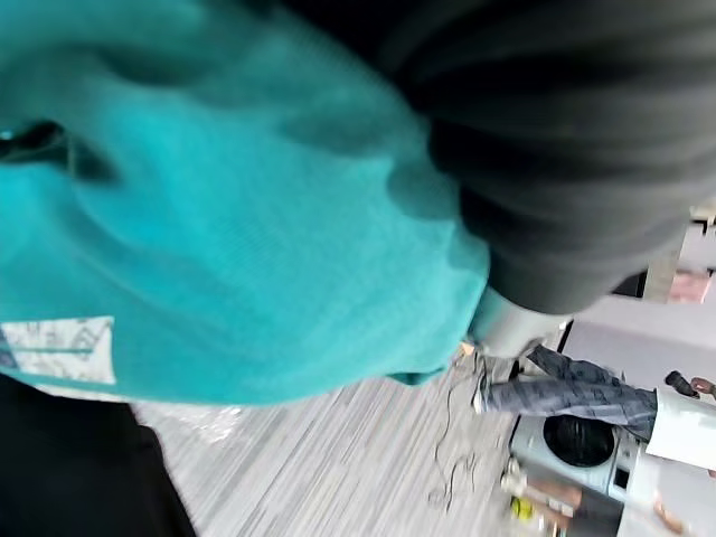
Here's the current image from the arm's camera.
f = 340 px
Which one's nearer, point x=168, y=396 or point x=643, y=96? Tell me briefly. -> That would be point x=643, y=96.
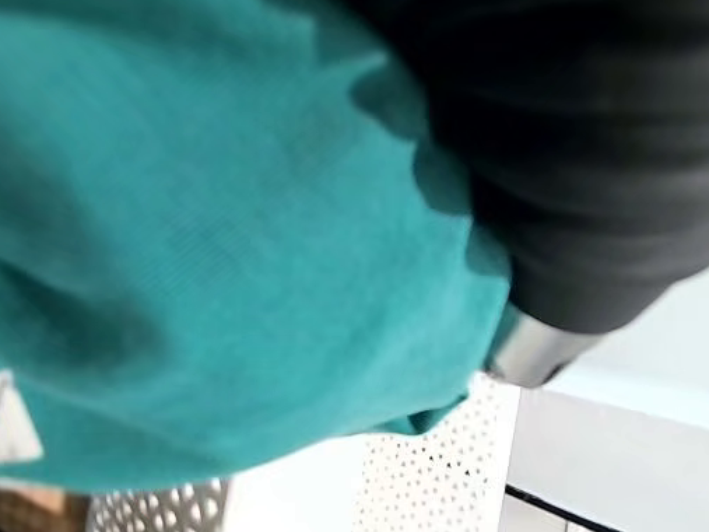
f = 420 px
Which one's nearer, point x=51, y=132 or point x=259, y=462? Tell me briefly. -> That would be point x=51, y=132.
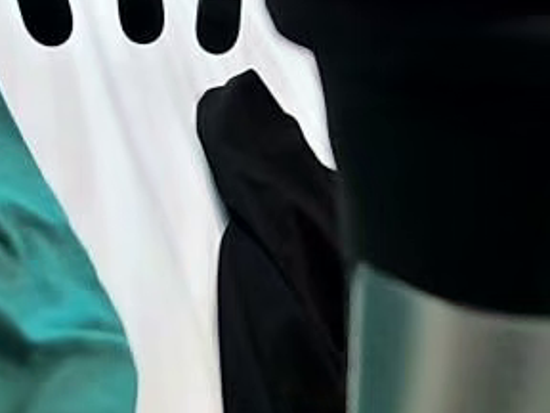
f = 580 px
Which one's nearer, point x=266, y=366 or point x=344, y=182? Tell me briefly. -> That would be point x=344, y=182.
